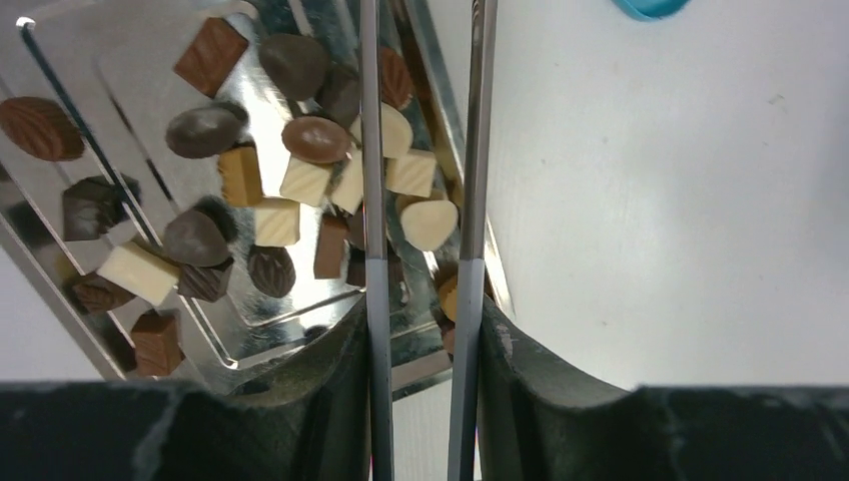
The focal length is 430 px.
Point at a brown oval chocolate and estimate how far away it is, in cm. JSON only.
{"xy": [316, 140], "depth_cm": 23.0}
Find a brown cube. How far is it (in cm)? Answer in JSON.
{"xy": [154, 336], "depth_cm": 25.5}
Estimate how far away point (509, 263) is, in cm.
29.7
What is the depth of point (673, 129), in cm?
28.3
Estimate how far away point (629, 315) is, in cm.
33.0
